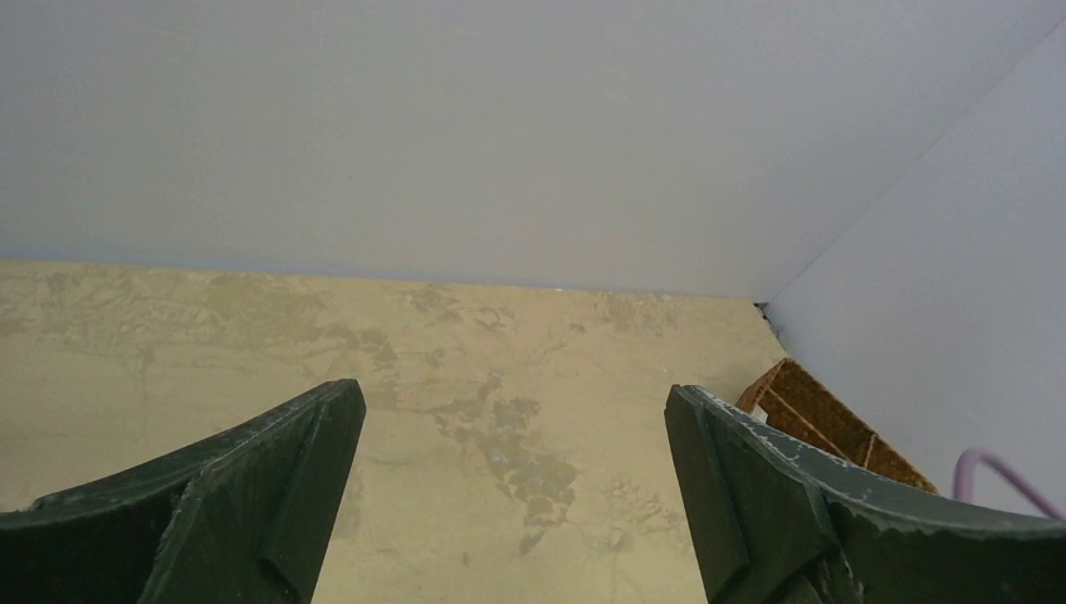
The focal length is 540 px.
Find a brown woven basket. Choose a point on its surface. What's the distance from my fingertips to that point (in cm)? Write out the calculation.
Where the fingertips would meet: at (513, 394), depth: about 14.8 cm
Brown woven basket: at (793, 415), depth: about 68.9 cm
Ahead = object depth - fingertip depth = 68.9 - 14.8 = 54.1 cm
Right of the fingertips: about 33.1 cm
Down from the fingertips: about 11.7 cm
Total distance = sqrt(ahead^2 + right^2 + down^2) = sqrt(54.1^2 + 33.1^2 + 11.7^2) = 64.5 cm
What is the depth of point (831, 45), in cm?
58.0
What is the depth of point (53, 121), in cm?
41.3
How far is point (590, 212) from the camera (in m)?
0.673
